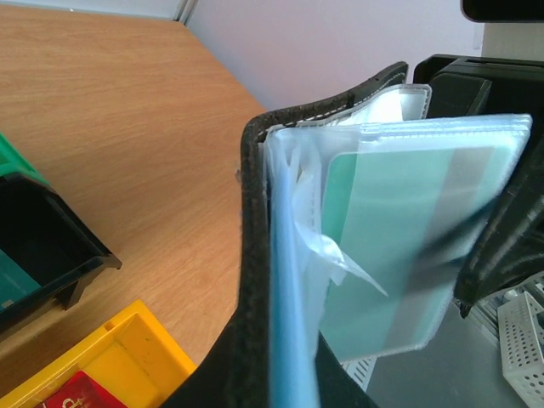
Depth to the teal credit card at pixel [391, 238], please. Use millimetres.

The camera sees the teal credit card at pixel [391, 238] at a depth of 98 millimeters.

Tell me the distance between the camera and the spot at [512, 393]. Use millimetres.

The spot at [512, 393] appears at a camera distance of 682 millimeters.

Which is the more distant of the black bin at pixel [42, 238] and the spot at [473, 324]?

When the black bin at pixel [42, 238] and the spot at [473, 324] are compared by camera distance, the farther is the spot at [473, 324].

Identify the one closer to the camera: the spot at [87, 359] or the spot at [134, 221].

In this photo, of the spot at [87, 359] and the spot at [134, 221], the one closer to the camera is the spot at [87, 359].

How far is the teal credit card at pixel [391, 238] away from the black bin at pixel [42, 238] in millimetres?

The estimated distance from the black bin at pixel [42, 238] to the teal credit card at pixel [391, 238] is 379 millimeters.

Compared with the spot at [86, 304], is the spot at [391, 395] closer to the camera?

No

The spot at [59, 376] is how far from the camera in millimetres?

In this image, the depth of the spot at [59, 376] is roughly 260 millimeters.

